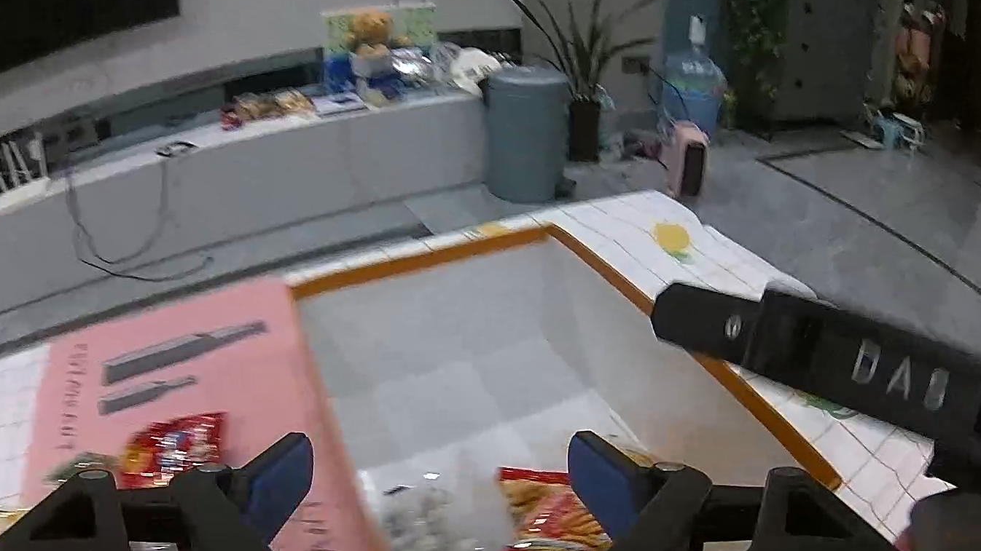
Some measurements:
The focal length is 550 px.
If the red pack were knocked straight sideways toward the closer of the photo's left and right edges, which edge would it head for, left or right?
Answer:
Left
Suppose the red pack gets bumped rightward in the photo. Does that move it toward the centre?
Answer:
Yes
